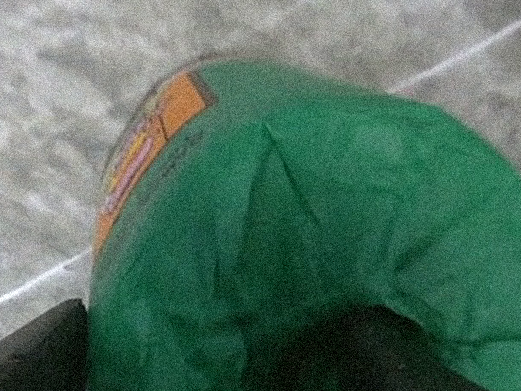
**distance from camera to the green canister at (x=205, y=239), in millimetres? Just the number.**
122

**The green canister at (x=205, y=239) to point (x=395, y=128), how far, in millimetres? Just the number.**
41

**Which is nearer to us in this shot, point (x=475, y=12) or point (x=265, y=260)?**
point (x=265, y=260)

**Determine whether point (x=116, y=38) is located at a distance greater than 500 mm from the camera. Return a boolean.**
false

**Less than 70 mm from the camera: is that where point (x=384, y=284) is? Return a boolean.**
false

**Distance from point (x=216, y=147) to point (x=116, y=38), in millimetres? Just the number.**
107

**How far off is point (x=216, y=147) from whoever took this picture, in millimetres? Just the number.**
123

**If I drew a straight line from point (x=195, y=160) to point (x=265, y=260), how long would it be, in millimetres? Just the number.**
22

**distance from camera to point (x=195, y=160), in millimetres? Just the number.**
124

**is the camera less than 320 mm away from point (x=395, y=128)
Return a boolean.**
true

